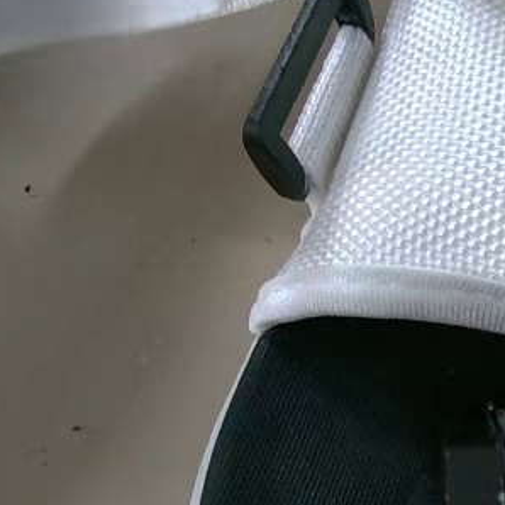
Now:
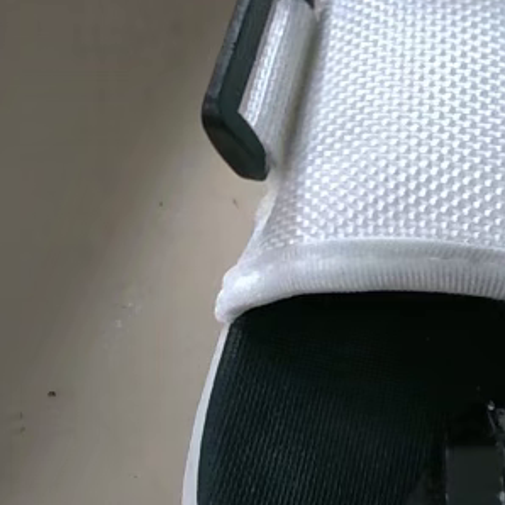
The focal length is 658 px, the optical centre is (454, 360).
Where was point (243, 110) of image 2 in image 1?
moved
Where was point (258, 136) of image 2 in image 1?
moved
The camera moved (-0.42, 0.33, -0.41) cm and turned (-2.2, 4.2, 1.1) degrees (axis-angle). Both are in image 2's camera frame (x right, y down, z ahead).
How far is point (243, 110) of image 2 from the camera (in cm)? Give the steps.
In image 1: it moved, so can't triangulate
Depth by eye ~ 7.8 cm
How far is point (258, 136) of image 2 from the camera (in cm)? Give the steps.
In image 1: it moved, so can't triangulate
Depth by eye ~ 8.2 cm
